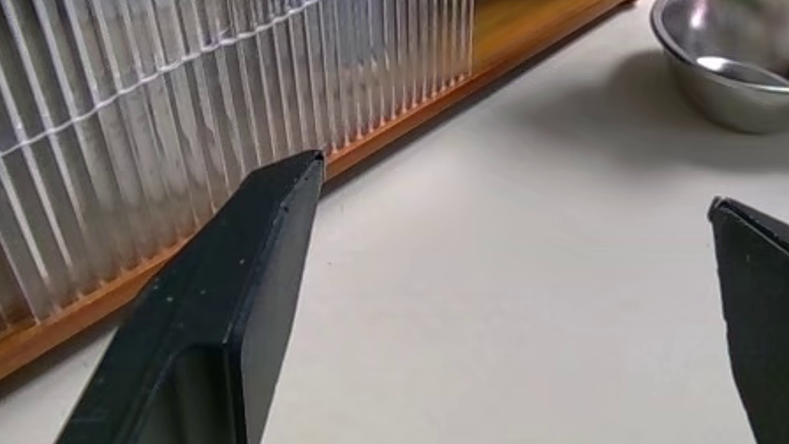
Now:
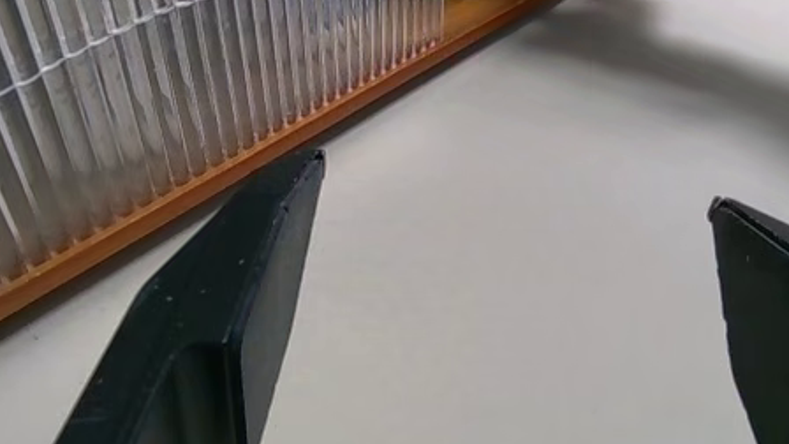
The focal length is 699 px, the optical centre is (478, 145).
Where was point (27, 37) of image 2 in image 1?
[85, 75]
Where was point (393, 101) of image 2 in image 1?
[424, 133]
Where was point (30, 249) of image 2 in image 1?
[82, 278]
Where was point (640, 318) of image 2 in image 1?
[674, 342]
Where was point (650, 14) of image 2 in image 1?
hidden
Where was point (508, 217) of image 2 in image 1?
[540, 245]
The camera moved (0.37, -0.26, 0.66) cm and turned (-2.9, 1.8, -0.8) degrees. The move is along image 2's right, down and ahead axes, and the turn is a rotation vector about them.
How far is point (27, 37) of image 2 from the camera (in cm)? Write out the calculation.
Match in image 1: (85, 75)
Lens distortion: small
Without the rotation = (85, 75) rotated by (2.9, -1.8, 0.8) degrees = (54, 32)
Disparity in x = 54 - 27 = 27 px
Pixels from centre = 54 - 478 = -424 px
Depth = (focal length * move right - pixels from centre * move ahead) / disparity = (699 * 0.37 - (-424) * 0.66) / 27 = (258.63 - (-279.84)) / 27 = 538.47 / 27 = 19.9 cm
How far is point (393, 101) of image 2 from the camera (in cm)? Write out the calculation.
Match in image 1: (424, 133)
Lens distortion: small
Without the rotation = (424, 133) rotated by (2.9, -1.8, 0.8) degrees = (402, 97)
Disparity in x = 402 - 393 = 9 px, too small to triangulate
Depth by eye ~ 34.9 cm
